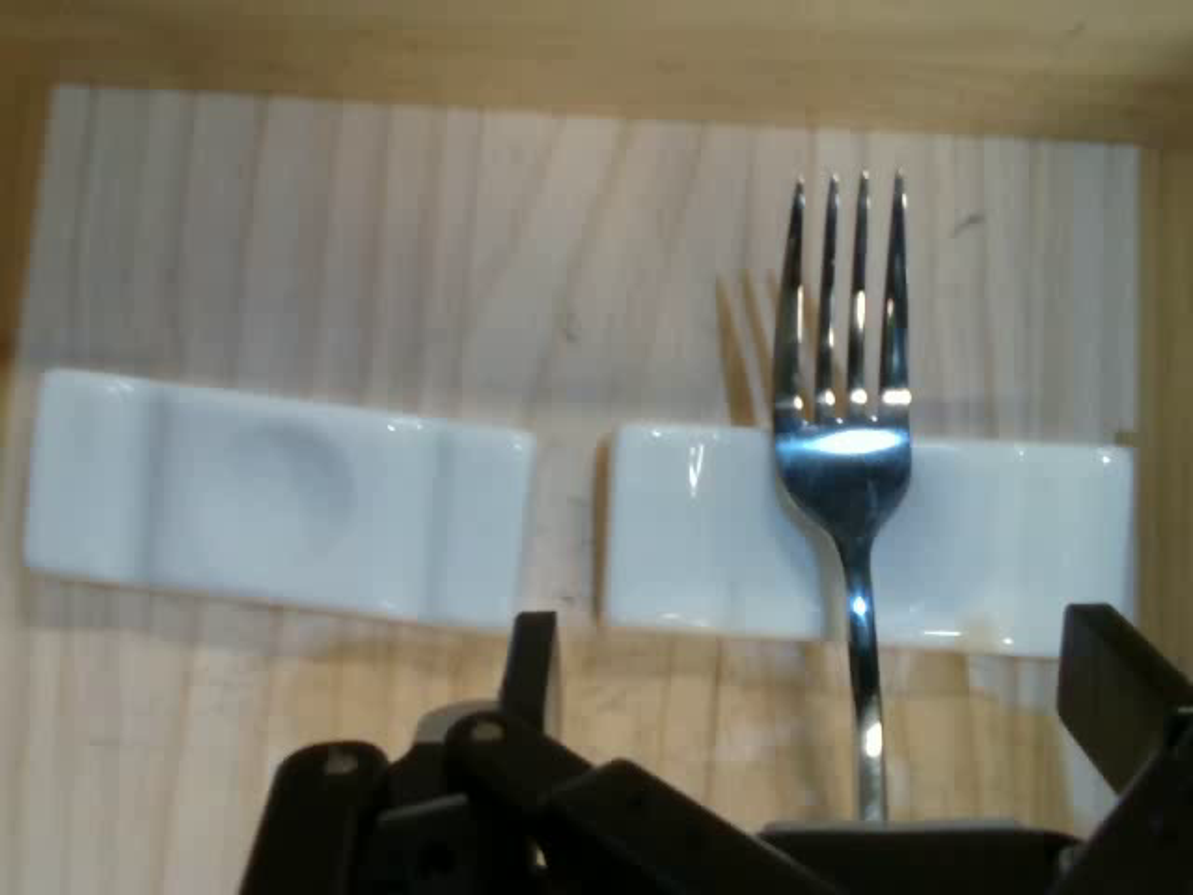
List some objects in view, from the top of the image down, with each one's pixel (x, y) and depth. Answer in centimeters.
- silver metal fork: [849, 467]; 21.9 cm
- white ceramic cutlery rest: [135, 481]; 23.3 cm
- white ceramic cutlery rest: [987, 547]; 22.6 cm

